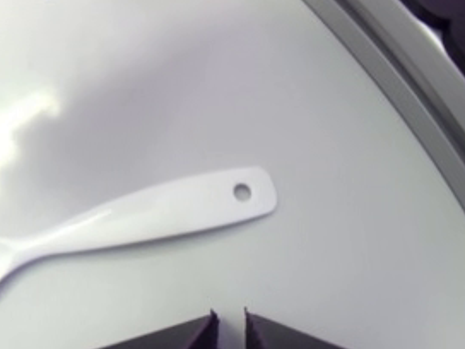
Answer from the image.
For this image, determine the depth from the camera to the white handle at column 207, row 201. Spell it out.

Twelve centimetres

